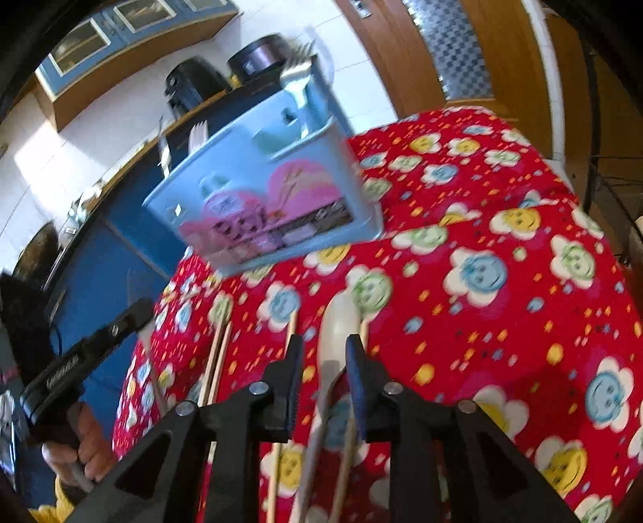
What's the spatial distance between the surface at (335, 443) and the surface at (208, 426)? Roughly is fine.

3 inches

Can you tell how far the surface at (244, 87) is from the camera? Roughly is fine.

26 inches

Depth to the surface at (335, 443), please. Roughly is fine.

4 inches

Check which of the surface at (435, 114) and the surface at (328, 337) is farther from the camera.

the surface at (435, 114)

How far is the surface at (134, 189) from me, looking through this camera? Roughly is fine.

19 inches

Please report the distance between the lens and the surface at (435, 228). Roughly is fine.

6 inches

